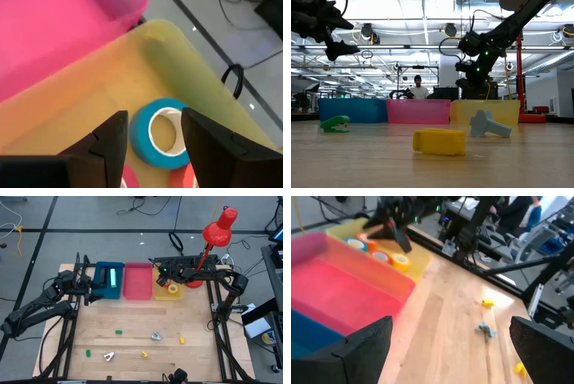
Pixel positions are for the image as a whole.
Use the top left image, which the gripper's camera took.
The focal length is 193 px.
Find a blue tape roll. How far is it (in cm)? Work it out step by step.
Location: (145, 149)
Edges: (158, 99), (160, 167)
Apparent size = sqrt((160 - 158)^2 + (167 - 99)^2) = 68 px
True size: about 6.0 cm
Distance = focal length * true size / apparent size = 193 * 6.0 / 68 = 17.0 cm
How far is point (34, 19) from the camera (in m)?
0.194
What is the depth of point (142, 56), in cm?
20.8
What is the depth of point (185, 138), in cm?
9.7
